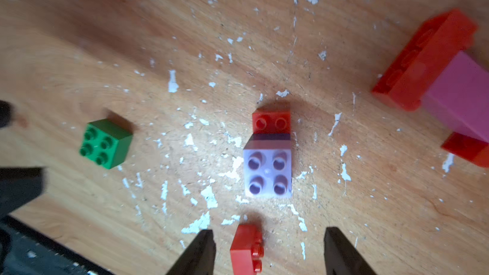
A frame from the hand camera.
Prompt: What is the distance that the fingertips are from the lilac squarish plastic brick at (468, 99)? (in cm)
Response: 15.6 cm

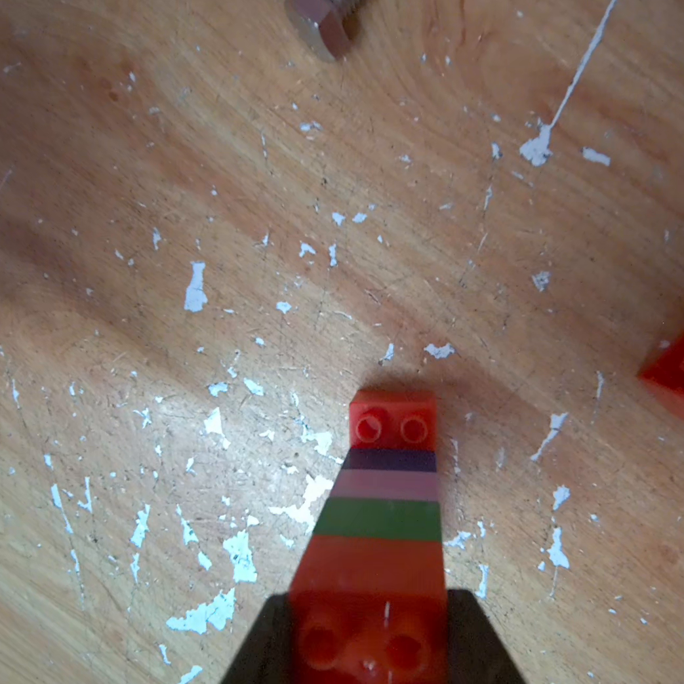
Prompt: What is the distance that the fingertips are from the grey bolt? (in cm)
Response: 15.5 cm

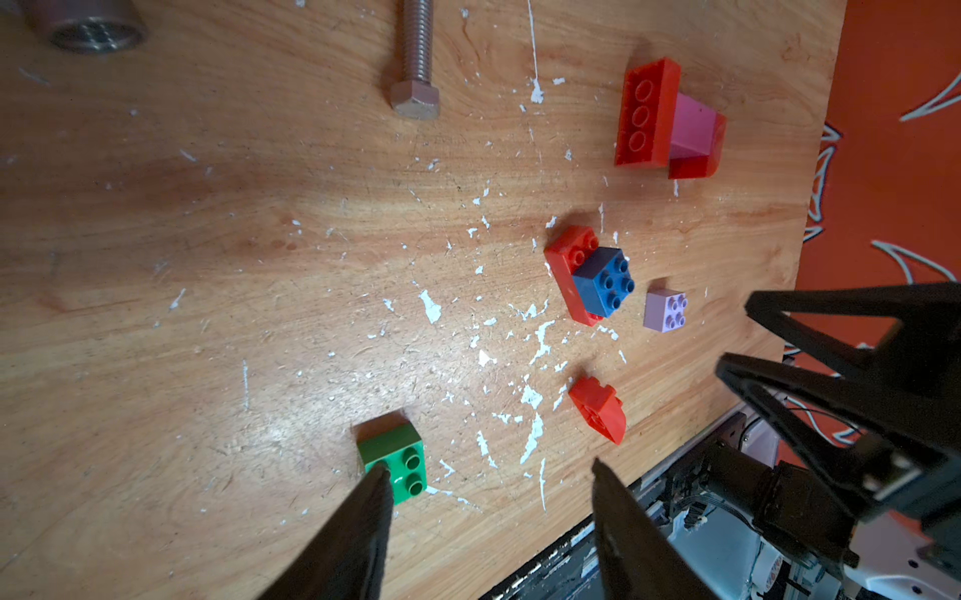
Prompt: What is the distance that the fingertips are from the blue brick at (602, 278)? (in cm)
Response: 15.9 cm

